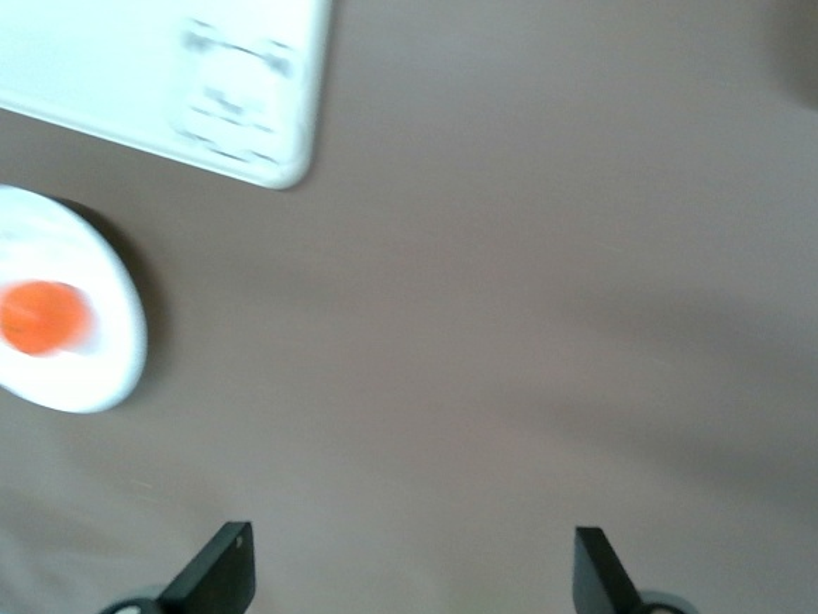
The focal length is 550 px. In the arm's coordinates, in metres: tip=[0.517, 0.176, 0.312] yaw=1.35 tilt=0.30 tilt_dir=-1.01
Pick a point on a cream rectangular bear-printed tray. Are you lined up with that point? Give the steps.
Cream rectangular bear-printed tray: at (202, 83)
Going straight down, the gripper lands at: (517, 290)
Offset right in the image ≈ -0.266 m
Offset up in the image ≈ 0.171 m
Image right, in the arm's axes = (cos(yaw), sin(yaw)) = (cos(1.35), sin(1.35)) = (0.219, 0.976)
Image up, in the arm's axes = (-sin(yaw), cos(yaw)) = (-0.976, 0.219)
Move = offset right * image right + offset up * image up = -0.266 * (0.219, 0.976) + 0.171 * (-0.976, 0.219) = (-0.225, -0.222) m
New position = tip + move = (0.517, 0.176) + (-0.225, -0.222) = (0.292, -0.046) m
Length of the move = sqrt((-0.225)^2 + (-0.222)^2) = 0.316 m
Lined up (within 0.02 m)? 0.316 >= 0.02, so no
